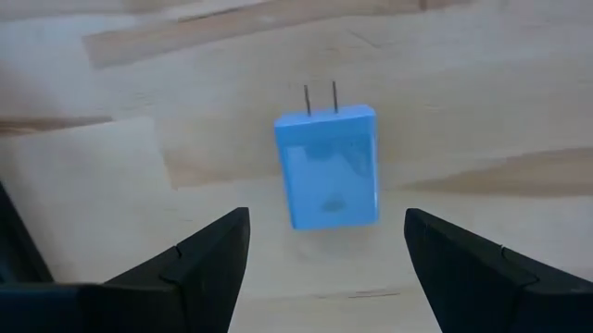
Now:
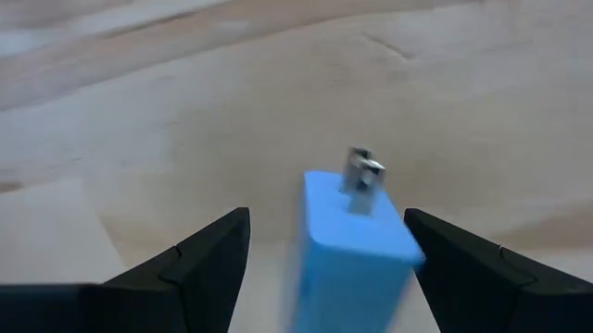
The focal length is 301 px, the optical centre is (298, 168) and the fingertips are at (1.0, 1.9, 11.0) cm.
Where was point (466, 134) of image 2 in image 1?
[417, 103]
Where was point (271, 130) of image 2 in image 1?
[285, 92]
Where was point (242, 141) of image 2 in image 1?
[266, 98]
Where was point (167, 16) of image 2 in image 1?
[222, 10]
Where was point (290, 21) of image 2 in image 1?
[302, 18]
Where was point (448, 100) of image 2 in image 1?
[404, 78]
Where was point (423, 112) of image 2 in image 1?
[387, 85]
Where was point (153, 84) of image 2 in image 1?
[209, 55]
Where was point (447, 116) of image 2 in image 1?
[403, 89]
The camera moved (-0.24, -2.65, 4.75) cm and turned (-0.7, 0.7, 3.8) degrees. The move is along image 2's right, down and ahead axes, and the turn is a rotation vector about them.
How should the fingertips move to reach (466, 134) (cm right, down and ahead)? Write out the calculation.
Same point in image 1: (417, 103)
Lens distortion: small
With the camera's turn undone = (417, 103) rotated by (0.7, -0.7, -3.8) degrees = (408, 92)
Shift in x = 408 - 466 = -58 px
Pixels from centre = 408 - 298 = 110 px
Depth = (focal length * move right - pixels from centre * move ahead) / shift = (301 * (-0.24) - 110 * 4.75) / (-58) = (-72.24 - 522.5) / (-58) = -594.74 / (-58) = 10.3 cm
Right of the camera = (x - centre x) * depth / focal length = (466 - 298) * 10.3 / 301 = 5.7 cm
Down from the camera = (y - centre y) * depth / focal length = (134 - 168) * 10.3 / 301 = -1.2 cm
Offset = (right, down, depth) - fingertips = (5.7, -1.2, 10.3) - (1.0, 1.9, 11.0) = (4.7, -3.1, -0.7) cm
Between the fingers? no
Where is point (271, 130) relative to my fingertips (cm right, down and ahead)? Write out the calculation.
Same point in image 1: (285, 92)
Lens distortion: small
With the camera's turn undone = (285, 92) rotated by (0.7, -0.7, -3.8) degrees = (276, 89)
Shift in y = 89 - 130 = -41 px
Pixels from centre = 89 - 168 = -79 px
Depth = (focal length * move down - pixels from centre * move ahead) / shift = (301 * (-2.65) - (-79) * 4.75) / (-41) = (-797.65 - (-375.25)) / (-41) = -422.4 / (-41) = 10.3 cm
Right of the camera = (x - centre x) * depth / focal length = (271 - 298) * 10.3 / 301 = -0.9 cm
Down from the camera = (y - centre y) * depth / focal length = (130 - 168) * 10.3 / 301 = -1.3 cm
Offset = (right, down, depth) - fingertips = (-0.9, -1.3, 10.3) - (1.0, 1.9, 11.0) = (-1.9, -3.2, -0.7) cm
Between the fingers? no
